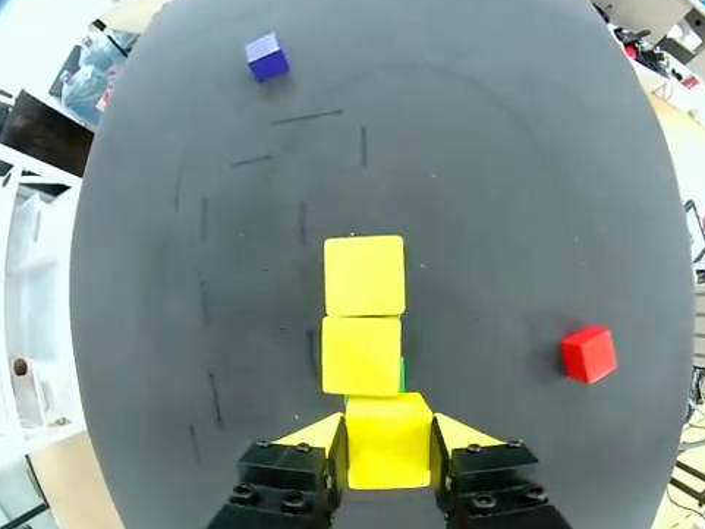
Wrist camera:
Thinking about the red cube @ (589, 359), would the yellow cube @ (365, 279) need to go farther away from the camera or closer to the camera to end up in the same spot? farther
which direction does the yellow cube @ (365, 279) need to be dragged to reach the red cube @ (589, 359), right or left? right
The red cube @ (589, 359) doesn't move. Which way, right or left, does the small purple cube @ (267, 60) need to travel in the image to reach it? right
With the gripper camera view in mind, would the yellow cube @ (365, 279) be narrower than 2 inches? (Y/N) Y
